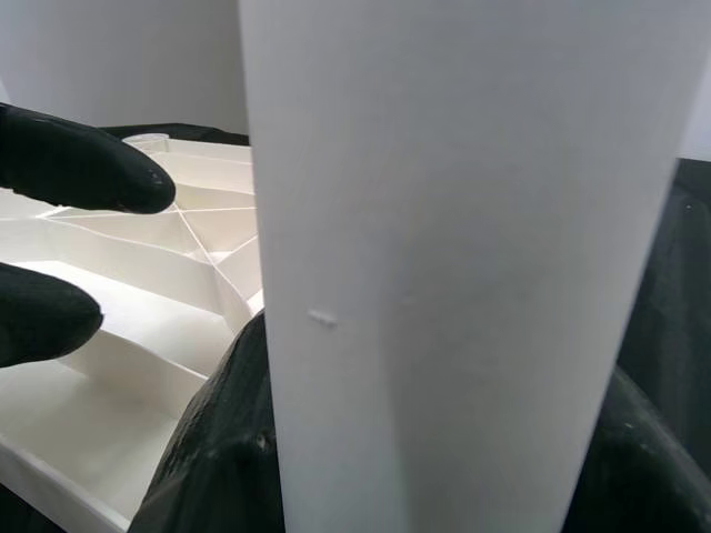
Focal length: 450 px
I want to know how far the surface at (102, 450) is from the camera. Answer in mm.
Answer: The depth is 159 mm.
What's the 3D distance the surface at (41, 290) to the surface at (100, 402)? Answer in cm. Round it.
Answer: It comes to 9 cm.
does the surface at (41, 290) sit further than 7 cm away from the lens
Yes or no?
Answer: yes
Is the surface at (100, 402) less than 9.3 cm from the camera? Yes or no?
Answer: no
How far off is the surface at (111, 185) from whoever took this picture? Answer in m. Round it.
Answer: Somewhere near 0.14 m.
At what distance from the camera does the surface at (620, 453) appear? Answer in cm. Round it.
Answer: It's about 6 cm away.
